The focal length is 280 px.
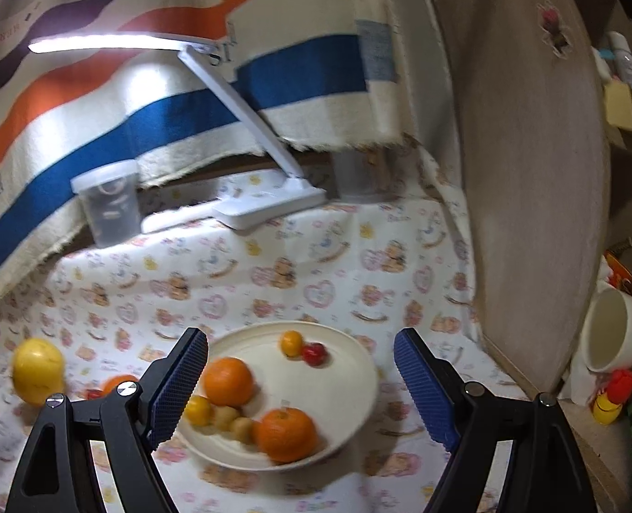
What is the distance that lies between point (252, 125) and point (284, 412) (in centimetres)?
29.4

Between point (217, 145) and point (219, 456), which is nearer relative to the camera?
point (219, 456)

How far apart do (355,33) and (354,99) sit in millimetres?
71

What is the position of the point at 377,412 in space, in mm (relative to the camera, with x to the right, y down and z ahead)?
(58, 144, 226)

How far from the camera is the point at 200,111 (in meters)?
0.33

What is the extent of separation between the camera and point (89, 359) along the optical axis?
0.29 m

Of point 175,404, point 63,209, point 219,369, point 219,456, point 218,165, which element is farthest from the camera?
point 218,165

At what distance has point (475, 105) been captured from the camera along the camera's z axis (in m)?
0.24

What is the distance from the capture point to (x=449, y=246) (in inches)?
13.08

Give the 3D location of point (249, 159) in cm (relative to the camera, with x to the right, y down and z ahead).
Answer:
(-10.2, -15.0, 40.8)

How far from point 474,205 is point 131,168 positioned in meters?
0.44

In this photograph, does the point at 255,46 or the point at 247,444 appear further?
the point at 255,46

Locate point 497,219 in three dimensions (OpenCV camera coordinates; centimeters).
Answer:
(19.8, -4.0, 25.7)

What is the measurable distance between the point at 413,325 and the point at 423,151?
0.715ft

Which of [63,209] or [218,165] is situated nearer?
[63,209]

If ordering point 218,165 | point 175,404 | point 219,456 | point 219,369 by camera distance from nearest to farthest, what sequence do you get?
point 175,404
point 219,456
point 219,369
point 218,165

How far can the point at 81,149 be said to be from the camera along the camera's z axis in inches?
11.32

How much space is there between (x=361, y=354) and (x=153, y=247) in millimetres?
266

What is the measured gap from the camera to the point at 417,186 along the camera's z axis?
37.3cm

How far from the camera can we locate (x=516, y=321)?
24.0 centimetres

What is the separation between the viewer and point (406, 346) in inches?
4.02

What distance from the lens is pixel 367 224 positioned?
0.32 meters
